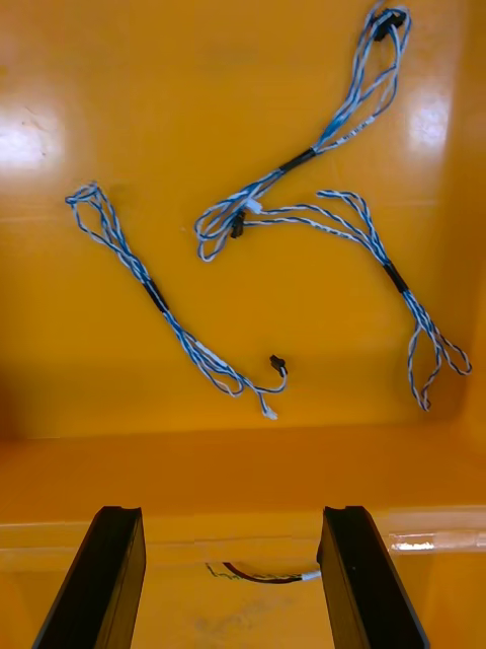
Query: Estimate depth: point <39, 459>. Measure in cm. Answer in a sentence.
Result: Point <39, 459> has a depth from the camera of 23.4 cm.
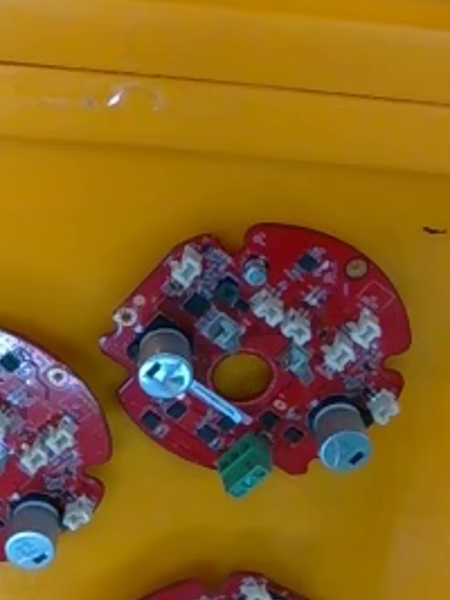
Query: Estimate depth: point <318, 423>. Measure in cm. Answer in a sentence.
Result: Point <318, 423> has a depth from the camera of 28.7 cm.
